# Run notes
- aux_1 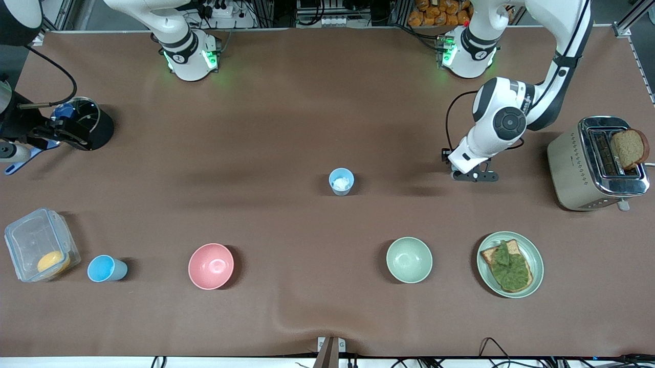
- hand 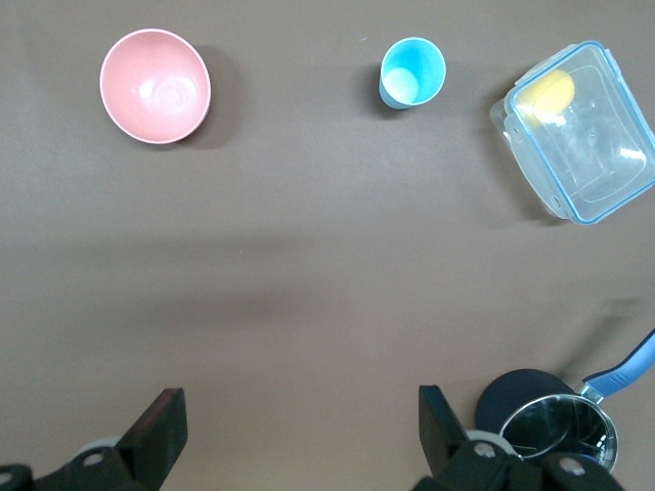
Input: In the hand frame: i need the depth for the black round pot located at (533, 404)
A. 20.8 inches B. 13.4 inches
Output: A
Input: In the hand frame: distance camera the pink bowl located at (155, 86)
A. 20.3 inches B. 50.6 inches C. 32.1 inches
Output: A
